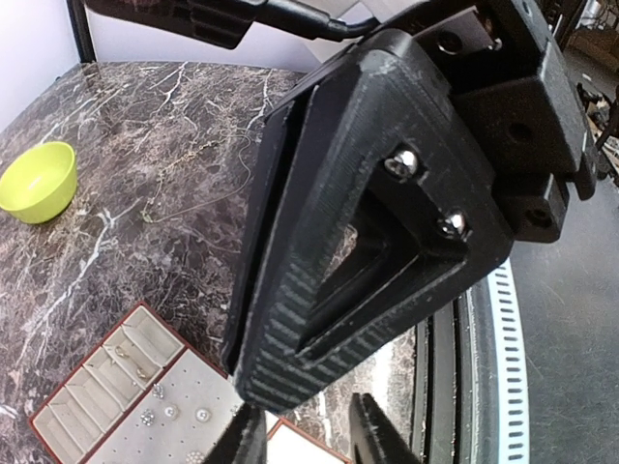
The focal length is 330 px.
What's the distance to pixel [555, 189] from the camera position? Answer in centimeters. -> ~6.4 centimeters.
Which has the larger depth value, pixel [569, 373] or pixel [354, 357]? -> Pixel [569, 373].
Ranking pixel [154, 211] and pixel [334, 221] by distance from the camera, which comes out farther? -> Pixel [154, 211].
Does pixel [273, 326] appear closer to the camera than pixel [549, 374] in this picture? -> Yes.
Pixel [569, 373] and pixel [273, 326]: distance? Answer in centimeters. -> ~37.5 centimeters.
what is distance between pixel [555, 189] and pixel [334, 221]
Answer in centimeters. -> ~5.6 centimeters.
